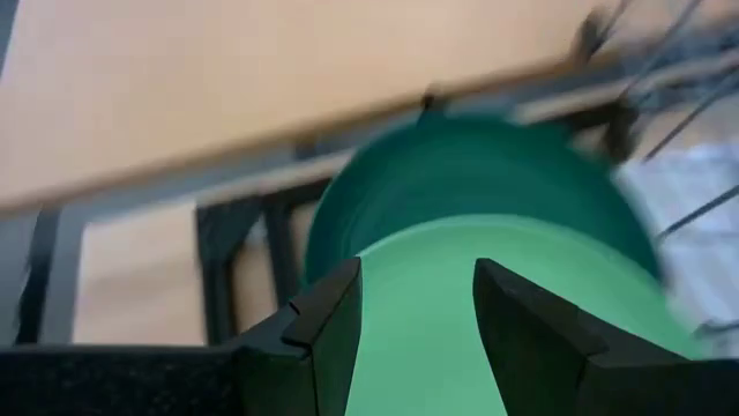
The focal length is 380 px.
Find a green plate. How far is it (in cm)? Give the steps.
Pixel: (470, 165)
Endpoints: (322, 200), (620, 195)
Span in the image = √((620 - 322)² + (200 - 195)²) = 298 px
Physical span ≈ 22.1 cm
Distance = focal length · physical span / span in the image = 380 · 22.1 / 298 = 28.2 cm
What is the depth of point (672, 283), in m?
0.282
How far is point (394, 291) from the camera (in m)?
0.233
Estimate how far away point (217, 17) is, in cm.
44.9
